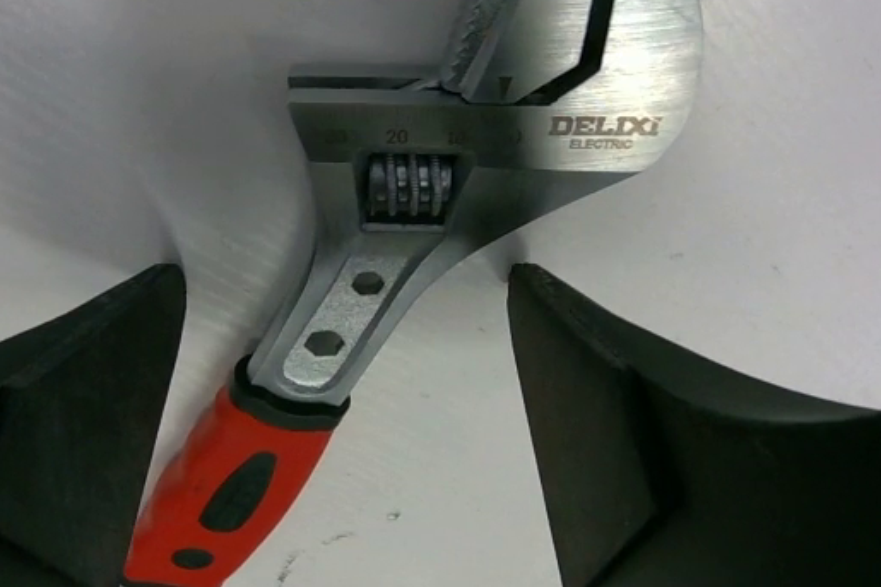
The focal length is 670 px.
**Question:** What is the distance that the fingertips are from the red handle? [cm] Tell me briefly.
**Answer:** Estimated at 5.1 cm.

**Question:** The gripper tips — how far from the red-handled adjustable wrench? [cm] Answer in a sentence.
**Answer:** Distance is 6.3 cm.

